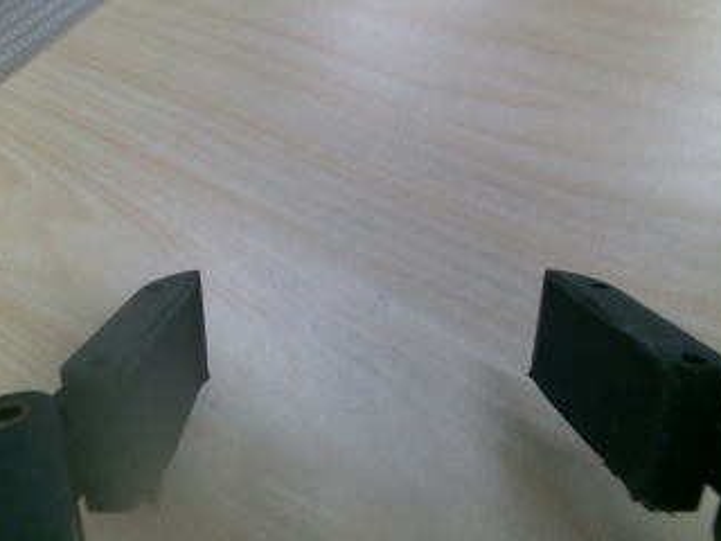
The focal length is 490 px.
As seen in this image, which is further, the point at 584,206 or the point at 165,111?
the point at 165,111

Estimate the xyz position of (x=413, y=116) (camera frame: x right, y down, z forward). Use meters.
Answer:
(0.019, -0.056, 0.178)

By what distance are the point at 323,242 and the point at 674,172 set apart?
0.366 feet

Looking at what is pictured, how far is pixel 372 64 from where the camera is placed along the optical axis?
19.4 centimetres

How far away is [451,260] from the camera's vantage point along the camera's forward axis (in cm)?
14.6

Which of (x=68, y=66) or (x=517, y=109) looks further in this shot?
(x=68, y=66)

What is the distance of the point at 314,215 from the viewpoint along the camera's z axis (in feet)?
0.52

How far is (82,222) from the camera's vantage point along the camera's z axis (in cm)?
16.3

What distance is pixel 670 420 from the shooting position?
7.0 cm

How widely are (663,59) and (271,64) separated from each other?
5.81 inches

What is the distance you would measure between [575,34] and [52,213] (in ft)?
0.68

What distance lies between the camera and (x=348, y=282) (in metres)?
0.14

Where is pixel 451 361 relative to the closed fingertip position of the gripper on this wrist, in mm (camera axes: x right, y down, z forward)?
(23, 18, 18)

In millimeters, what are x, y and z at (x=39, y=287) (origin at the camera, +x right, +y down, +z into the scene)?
(-103, 5, 150)

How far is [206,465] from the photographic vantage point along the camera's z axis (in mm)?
120

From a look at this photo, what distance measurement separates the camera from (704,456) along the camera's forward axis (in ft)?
0.23

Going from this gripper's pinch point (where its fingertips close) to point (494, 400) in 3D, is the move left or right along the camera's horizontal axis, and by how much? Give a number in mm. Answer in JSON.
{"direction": "right", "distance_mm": 32}

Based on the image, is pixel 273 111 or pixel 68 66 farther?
pixel 68 66

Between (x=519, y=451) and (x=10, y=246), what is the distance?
0.17m

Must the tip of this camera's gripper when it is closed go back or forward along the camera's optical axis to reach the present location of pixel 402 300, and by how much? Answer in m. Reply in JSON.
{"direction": "forward", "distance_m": 0.028}

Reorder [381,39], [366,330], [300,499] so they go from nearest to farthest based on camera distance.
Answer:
[300,499] → [366,330] → [381,39]

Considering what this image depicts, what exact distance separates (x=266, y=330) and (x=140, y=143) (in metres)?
0.10

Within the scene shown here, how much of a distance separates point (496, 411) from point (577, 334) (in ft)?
0.15

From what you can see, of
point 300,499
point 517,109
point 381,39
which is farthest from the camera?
point 381,39

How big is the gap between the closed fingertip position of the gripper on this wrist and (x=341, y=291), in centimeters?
3.1

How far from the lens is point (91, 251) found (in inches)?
6.15

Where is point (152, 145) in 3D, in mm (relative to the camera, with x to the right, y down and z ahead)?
(-79, -47, 179)
